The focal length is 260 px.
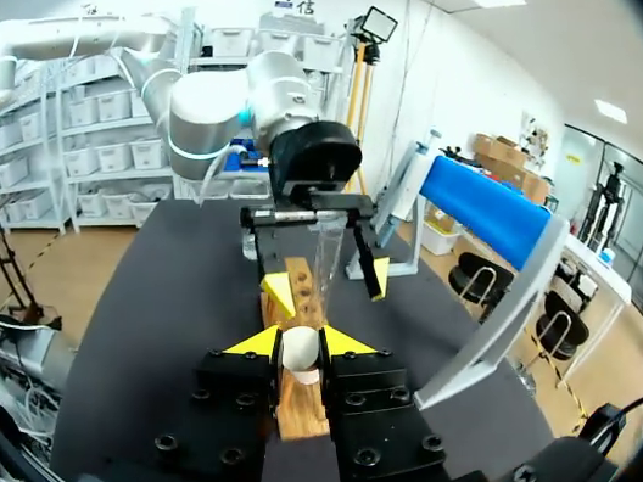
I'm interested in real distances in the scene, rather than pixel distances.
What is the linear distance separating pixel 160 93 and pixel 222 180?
181.1cm

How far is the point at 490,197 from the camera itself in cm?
25.5

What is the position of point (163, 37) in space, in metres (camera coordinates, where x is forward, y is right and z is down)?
(0.374, -0.362, -0.486)

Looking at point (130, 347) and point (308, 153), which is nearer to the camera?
point (308, 153)

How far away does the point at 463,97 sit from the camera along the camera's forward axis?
2.46 metres

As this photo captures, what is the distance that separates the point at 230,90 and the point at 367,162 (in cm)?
247.8

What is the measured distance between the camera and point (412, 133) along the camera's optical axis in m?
2.56

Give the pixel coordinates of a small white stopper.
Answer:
[300,348]

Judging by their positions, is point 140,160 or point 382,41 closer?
point 382,41

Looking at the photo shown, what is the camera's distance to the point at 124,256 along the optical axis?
0.43 metres

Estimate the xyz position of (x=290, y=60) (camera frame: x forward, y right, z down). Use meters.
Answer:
(0.317, -0.042, -0.273)

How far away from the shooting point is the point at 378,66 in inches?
82.09

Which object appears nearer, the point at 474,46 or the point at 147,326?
the point at 147,326

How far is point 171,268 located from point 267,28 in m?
2.27

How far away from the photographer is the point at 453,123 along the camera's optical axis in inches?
102.97

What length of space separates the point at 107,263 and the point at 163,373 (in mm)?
1739

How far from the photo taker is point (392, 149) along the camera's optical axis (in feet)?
8.37

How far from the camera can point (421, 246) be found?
231.4 centimetres
